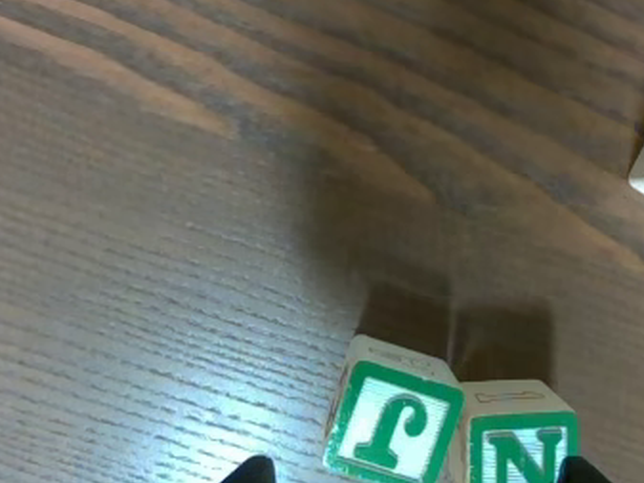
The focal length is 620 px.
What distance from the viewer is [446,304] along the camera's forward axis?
18.3cm

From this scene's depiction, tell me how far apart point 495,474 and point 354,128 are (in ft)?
0.338

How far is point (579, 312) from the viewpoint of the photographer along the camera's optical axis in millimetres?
181

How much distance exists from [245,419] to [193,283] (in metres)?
0.043

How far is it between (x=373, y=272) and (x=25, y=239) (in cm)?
9.8

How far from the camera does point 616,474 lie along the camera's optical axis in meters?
0.183

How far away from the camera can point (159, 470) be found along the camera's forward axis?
188 millimetres

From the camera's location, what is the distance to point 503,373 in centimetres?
18.3

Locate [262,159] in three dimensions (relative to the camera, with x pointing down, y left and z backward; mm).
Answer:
(-23, 16, -183)

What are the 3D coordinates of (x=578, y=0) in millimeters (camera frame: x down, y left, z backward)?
(-71, -75, -177)

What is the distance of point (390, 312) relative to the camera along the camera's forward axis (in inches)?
7.22

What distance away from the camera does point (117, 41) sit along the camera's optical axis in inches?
7.19

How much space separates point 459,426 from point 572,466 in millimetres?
86

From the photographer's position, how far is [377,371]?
0.154 m

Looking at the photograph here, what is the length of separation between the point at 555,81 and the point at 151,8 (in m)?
0.116

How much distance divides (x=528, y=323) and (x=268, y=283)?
7.9 centimetres

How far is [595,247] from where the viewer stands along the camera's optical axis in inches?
7.10

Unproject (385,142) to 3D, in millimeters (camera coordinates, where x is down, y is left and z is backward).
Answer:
(-29, -19, -181)
